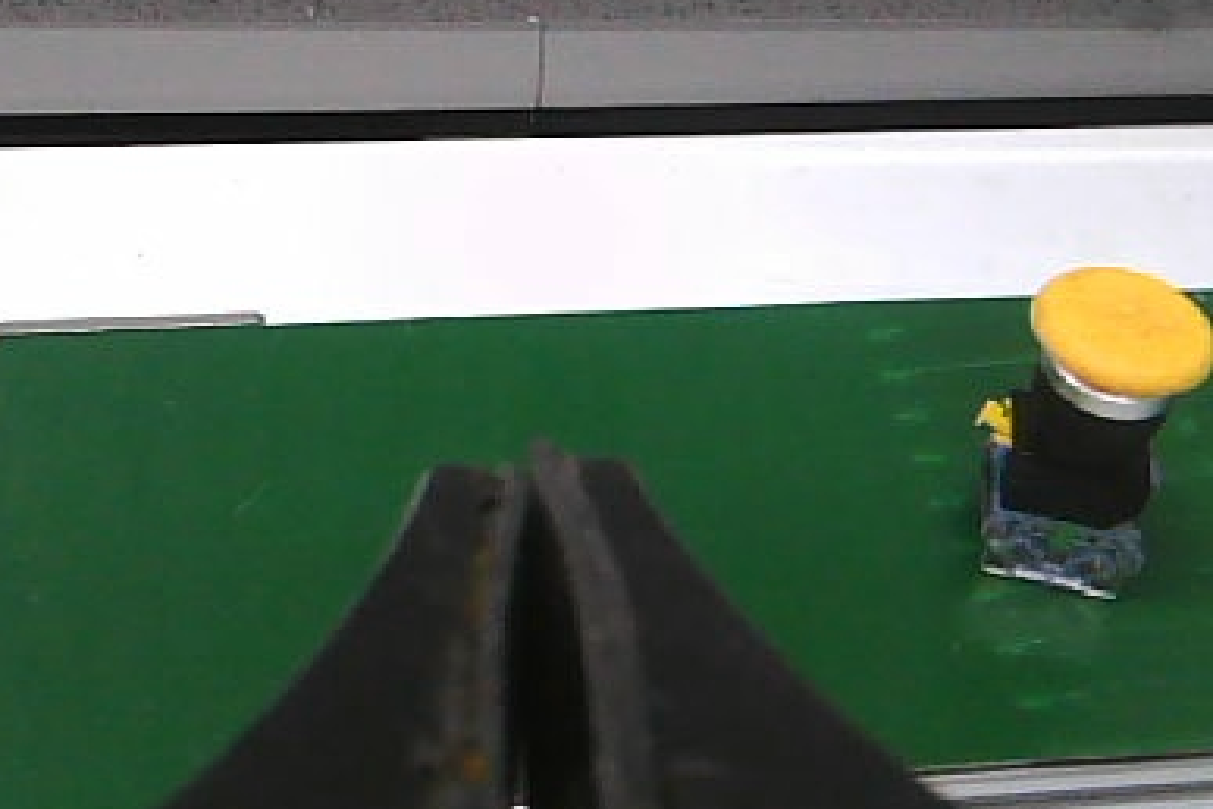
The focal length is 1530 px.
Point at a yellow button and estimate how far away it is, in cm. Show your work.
Pixel: (1117, 327)
Endpoints: (1035, 332), (1211, 332)
Apparent span = 1211 - 1035 = 176 px
Physical span ~ 3.8 cm
Distance from the camera = focal length * physical span / apparent span = 1530 * 3.8 / 176 = 33.0 cm
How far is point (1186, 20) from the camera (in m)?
0.61
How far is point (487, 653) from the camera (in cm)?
8.6
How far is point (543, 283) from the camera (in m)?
0.55
